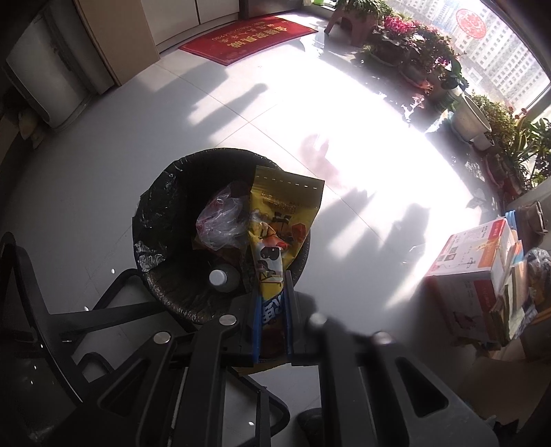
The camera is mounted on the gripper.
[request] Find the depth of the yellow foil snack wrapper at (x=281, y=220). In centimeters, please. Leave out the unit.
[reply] 12.3
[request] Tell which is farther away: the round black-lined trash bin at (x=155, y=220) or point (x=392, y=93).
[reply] point (x=392, y=93)
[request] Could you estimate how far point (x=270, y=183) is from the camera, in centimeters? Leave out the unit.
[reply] 12.8
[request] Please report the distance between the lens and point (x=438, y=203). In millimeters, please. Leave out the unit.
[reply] 657
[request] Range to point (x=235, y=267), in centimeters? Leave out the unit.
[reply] 44.3
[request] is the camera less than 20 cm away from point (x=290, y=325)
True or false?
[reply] true
